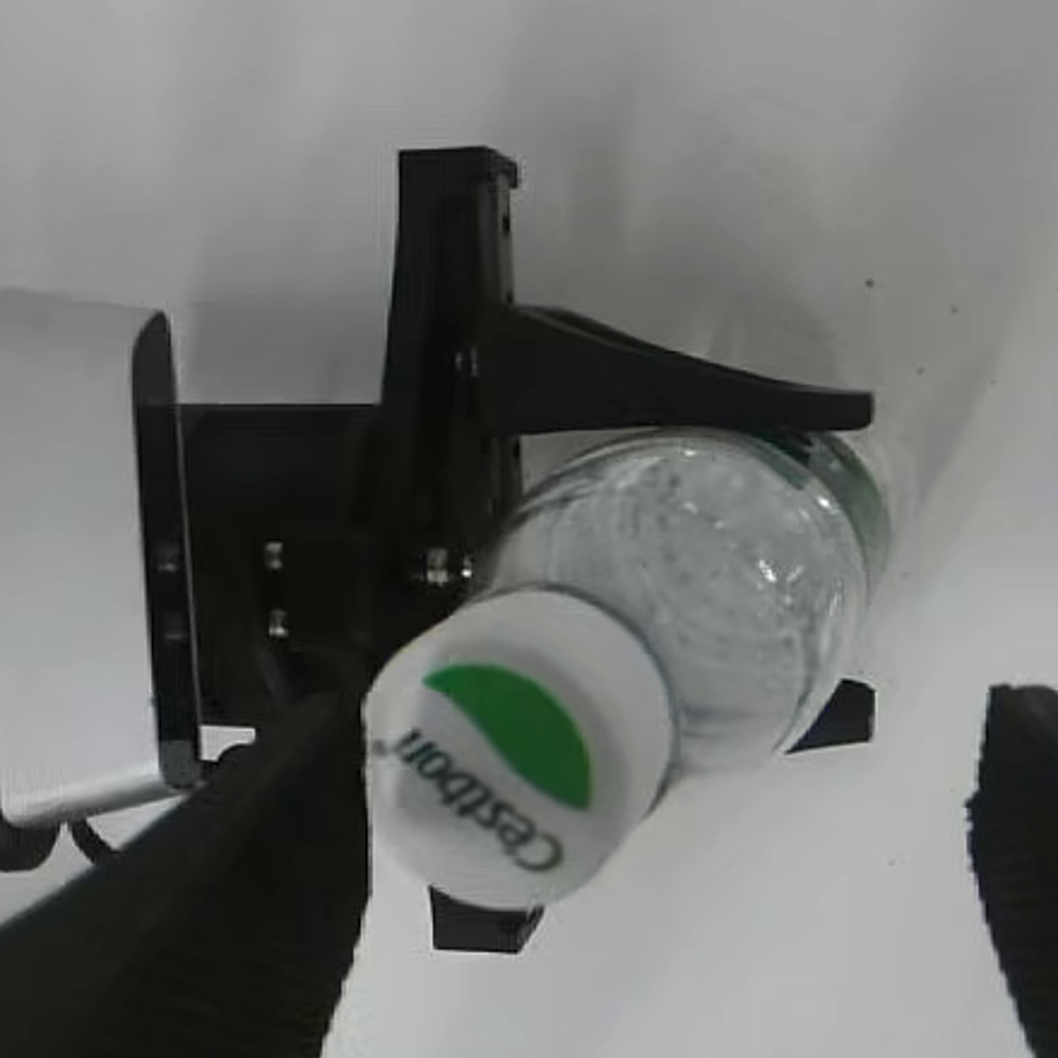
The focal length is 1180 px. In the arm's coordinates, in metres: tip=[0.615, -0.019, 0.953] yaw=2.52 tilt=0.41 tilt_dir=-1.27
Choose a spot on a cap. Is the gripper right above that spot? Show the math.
Cap: pixel (513, 749)
Going straight down, the gripper lands at: (749, 688)
Offset right in the picture ≈ -0.014 m
Offset up in the picture ≈ 0.005 m, after correcting for the viewing angle (in raw pixels, the point is below the landing spot)
Picture right, in the arm's axes = (cos(yaw), sin(yaw)) = (cos(2.52), sin(2.52)) = (-0.813, 0.582)
Picture up, in the arm's axes = (-sin(yaw), cos(yaw)) = (-0.582, -0.813)
Move = offset right × picture right + offset up × picture up = -0.014 × (-0.813, 0.582) + 0.005 × (-0.582, -0.813) = (0.008, -0.012) m
Target = tip + move = (0.615, -0.019) + (0.008, -0.012) = (0.623, -0.031) m
Distance to move = √(0.008² + (-0.012)²) = 0.014 m
Lined up (within 0.02 m)? 0.014 < 0.02, so yes
